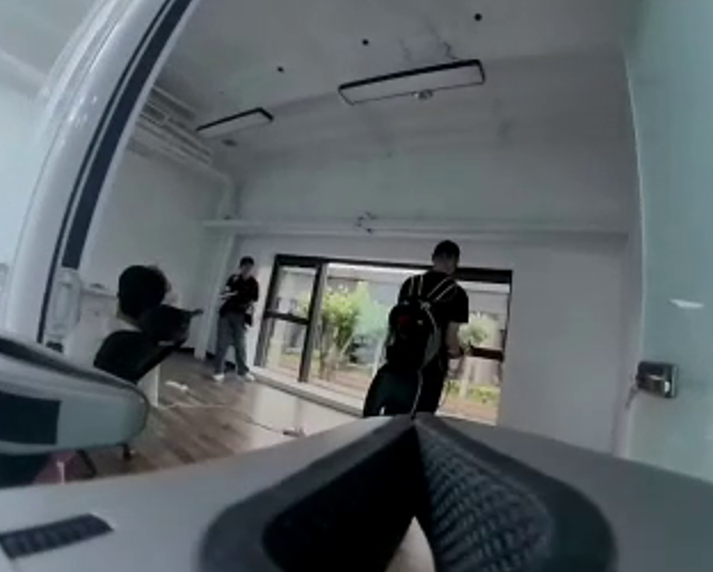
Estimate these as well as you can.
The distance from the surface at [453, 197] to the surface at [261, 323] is 3.4 metres.
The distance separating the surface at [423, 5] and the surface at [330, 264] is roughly 3.4 metres.
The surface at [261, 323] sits 5.2 metres from the camera.
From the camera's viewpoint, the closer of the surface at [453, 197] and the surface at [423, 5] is the surface at [423, 5].
